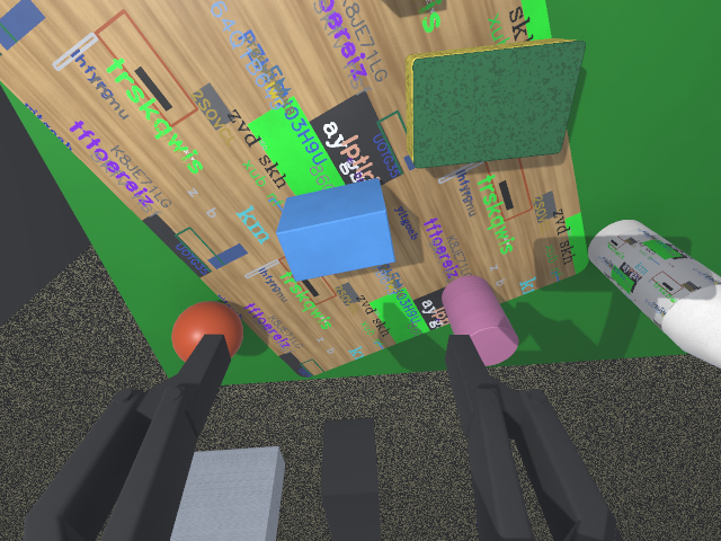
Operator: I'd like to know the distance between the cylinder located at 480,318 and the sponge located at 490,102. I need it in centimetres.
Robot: Approx. 15.2 centimeters.
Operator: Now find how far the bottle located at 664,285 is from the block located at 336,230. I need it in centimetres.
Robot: Approx. 22.4 centimeters.
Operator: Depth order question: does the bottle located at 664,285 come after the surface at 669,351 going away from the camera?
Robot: No.
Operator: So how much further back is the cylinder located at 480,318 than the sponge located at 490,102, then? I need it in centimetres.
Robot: Approx. 7.1 centimeters.
